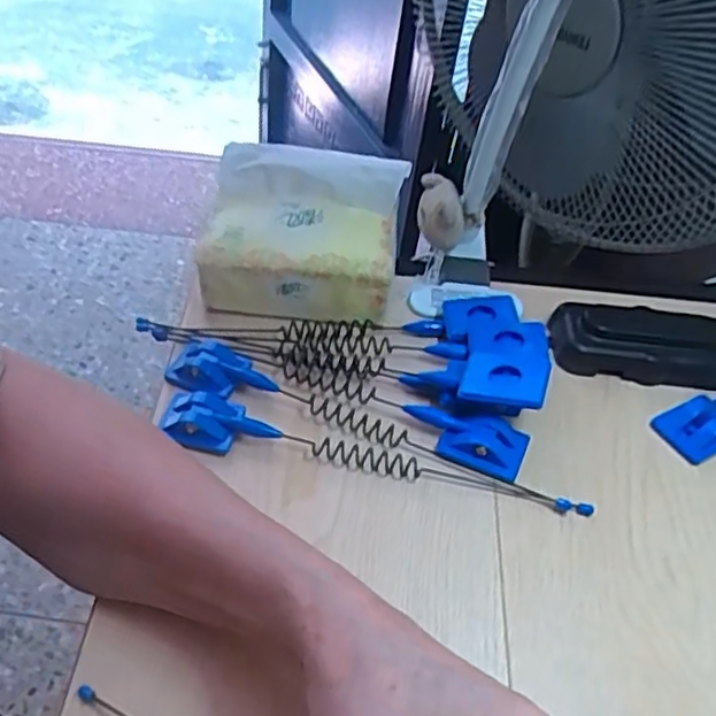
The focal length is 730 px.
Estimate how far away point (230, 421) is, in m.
0.39
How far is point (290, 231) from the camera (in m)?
0.43
